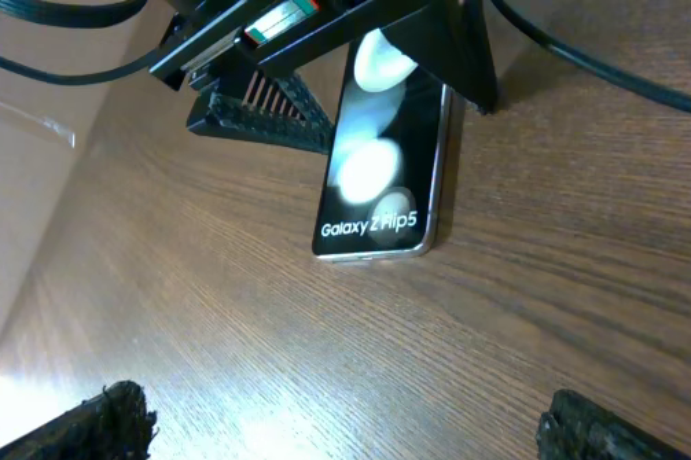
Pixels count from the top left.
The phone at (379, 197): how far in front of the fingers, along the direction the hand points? For the fingertips to be even with the phone at (379, 197), the arm must advance 13.2 cm.
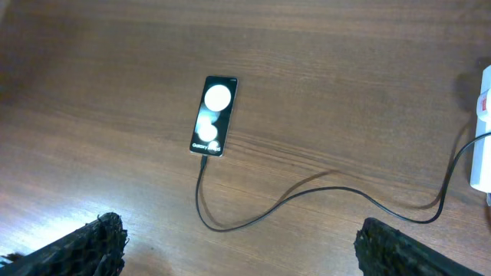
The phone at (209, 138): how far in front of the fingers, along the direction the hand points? For the fingertips to be even with the phone at (209, 138), the arm must advance 37.8 cm.
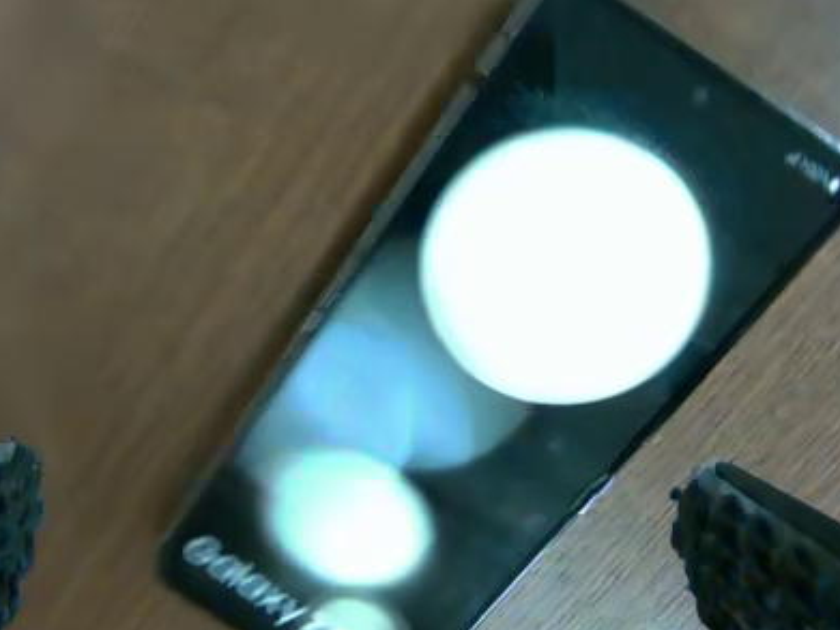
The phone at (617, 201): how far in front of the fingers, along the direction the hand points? For the fingertips to be even with the phone at (617, 201), the arm must advance 6.3 cm.
